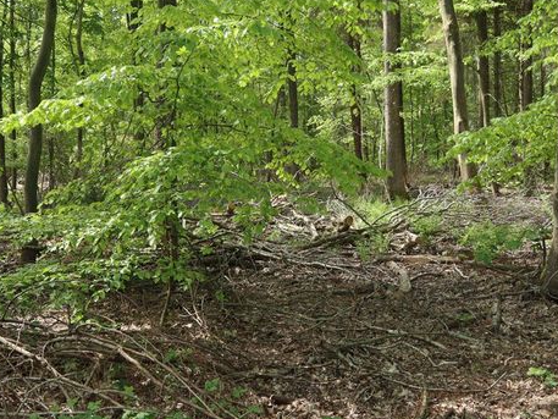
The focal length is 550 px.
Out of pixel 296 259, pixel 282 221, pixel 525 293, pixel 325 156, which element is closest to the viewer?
pixel 325 156

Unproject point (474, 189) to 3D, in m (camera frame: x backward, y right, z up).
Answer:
(-11.81, 3.96, 0.41)

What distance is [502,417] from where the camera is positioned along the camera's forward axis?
13.8ft

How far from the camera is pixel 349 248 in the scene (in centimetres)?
841

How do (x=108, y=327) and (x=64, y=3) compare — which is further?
(x=64, y=3)

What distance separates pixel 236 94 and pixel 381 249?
12.1ft

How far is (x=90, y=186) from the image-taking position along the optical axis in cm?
544

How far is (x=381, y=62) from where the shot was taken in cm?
1428

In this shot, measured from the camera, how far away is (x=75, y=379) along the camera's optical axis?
4.05m

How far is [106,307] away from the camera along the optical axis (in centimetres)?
608

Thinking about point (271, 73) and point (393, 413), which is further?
point (271, 73)

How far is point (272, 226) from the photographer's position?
30.5ft

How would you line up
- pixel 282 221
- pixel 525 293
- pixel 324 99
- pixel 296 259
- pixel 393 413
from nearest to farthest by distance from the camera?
pixel 393 413 → pixel 525 293 → pixel 296 259 → pixel 282 221 → pixel 324 99

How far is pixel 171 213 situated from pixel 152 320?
1.78 metres

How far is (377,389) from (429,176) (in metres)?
18.6

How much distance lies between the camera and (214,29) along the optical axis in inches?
183

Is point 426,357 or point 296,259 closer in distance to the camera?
point 426,357

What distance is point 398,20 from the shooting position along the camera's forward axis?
14.9m

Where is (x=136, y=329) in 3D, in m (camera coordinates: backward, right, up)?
(-5.40, -1.42, -1.19)

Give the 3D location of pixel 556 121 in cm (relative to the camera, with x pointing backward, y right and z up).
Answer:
(-680, 321, 103)

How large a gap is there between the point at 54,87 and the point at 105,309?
8787 mm

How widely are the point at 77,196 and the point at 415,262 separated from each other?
14.9 ft

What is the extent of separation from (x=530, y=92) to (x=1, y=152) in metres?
15.5
